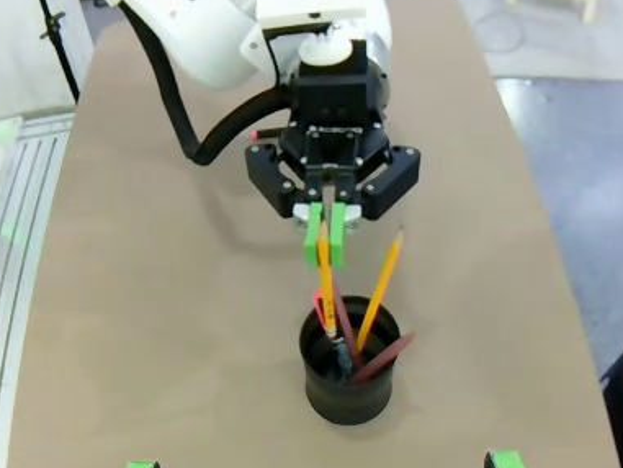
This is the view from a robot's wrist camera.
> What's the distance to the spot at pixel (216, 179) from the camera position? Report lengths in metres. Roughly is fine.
0.72 metres.
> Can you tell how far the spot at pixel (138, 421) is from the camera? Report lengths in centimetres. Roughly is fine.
54 centimetres.
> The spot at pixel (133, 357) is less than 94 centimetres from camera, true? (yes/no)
Yes.
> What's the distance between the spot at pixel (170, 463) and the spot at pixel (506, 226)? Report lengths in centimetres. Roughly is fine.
44 centimetres.
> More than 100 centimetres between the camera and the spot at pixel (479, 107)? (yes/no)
No.
